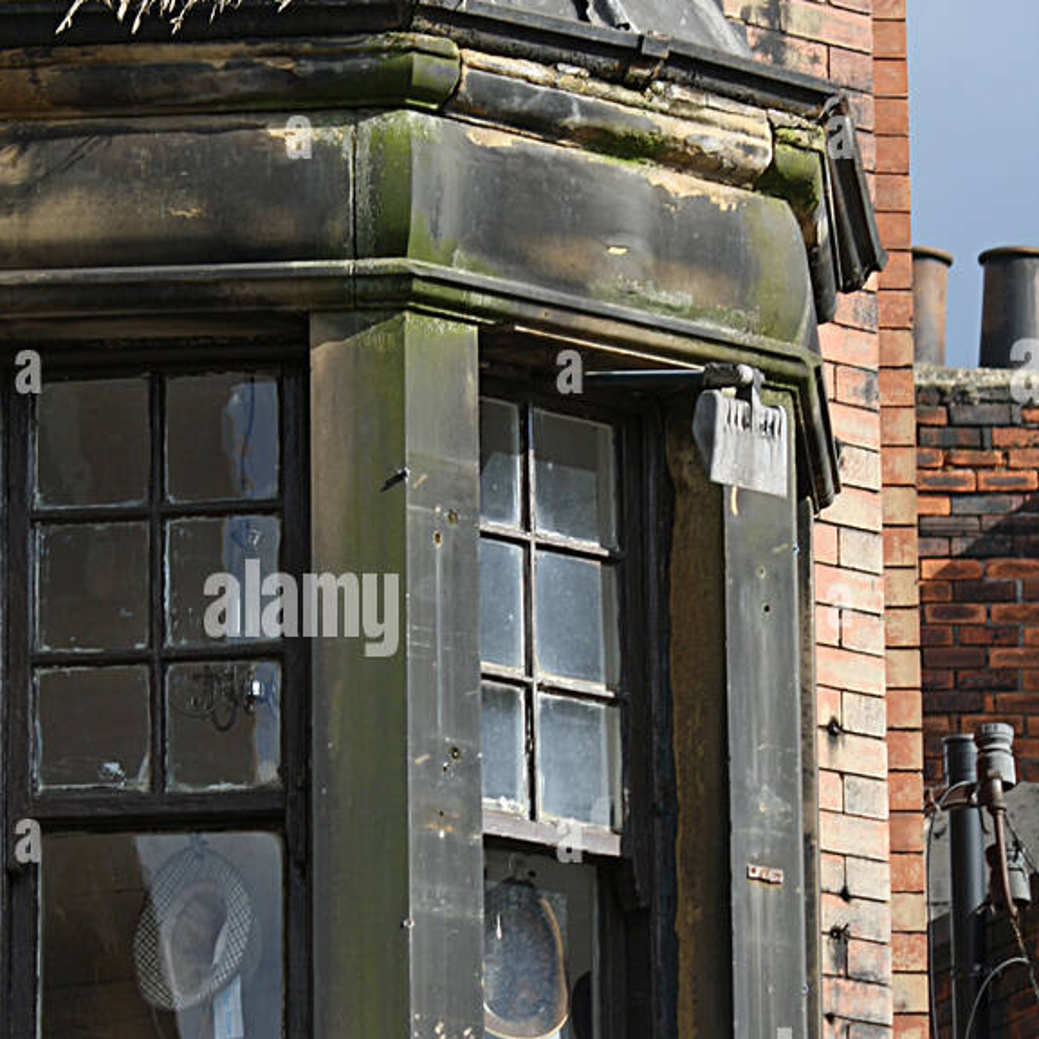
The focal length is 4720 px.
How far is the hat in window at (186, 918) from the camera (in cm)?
1089.8
